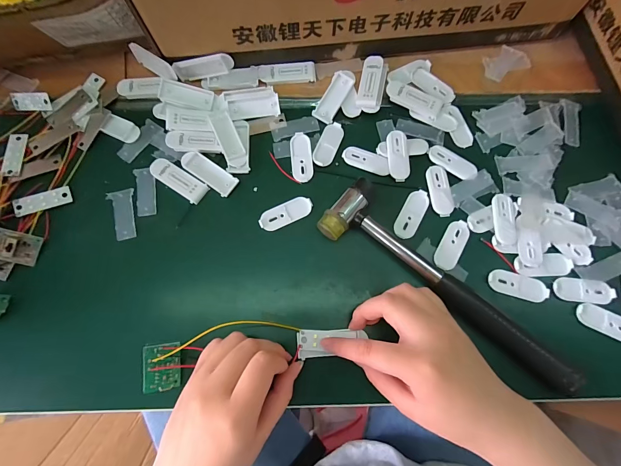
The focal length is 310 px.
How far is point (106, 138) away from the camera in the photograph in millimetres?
305

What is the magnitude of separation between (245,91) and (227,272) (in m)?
0.181

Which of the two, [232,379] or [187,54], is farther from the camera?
[187,54]

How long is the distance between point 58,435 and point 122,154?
2.036ft

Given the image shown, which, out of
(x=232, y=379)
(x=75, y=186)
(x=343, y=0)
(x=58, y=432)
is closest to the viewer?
(x=232, y=379)

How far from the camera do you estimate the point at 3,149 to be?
300 mm

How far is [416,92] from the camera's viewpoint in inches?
12.26

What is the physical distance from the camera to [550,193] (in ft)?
0.962

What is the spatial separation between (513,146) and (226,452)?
350mm

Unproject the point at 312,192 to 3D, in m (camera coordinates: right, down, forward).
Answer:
(0.002, -0.037, 0.293)

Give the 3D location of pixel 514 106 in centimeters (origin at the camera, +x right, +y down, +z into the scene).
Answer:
(20.5, -12.7, 31.4)

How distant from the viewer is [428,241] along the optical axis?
28.2cm

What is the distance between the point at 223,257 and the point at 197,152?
10.4 cm

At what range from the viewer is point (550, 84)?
343mm

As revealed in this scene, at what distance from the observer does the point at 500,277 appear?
275mm

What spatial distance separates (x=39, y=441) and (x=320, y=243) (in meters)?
0.723

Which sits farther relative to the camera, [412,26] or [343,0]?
[412,26]

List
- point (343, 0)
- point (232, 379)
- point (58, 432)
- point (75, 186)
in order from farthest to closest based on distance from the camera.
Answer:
point (58, 432), point (75, 186), point (343, 0), point (232, 379)

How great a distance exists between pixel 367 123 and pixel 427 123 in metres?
0.060

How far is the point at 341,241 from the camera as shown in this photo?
27.9cm

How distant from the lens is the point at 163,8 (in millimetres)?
257

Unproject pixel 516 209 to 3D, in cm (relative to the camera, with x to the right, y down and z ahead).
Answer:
(18.9, -2.2, 28.8)

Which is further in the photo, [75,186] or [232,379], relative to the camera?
[75,186]
